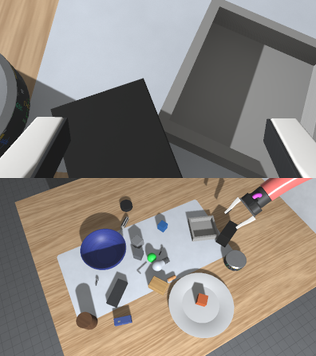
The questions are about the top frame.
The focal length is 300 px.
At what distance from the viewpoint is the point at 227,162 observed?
20.0 cm

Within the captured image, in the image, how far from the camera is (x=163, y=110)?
0.658 ft

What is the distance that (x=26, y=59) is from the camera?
234 millimetres

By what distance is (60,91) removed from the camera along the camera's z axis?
0.228 metres
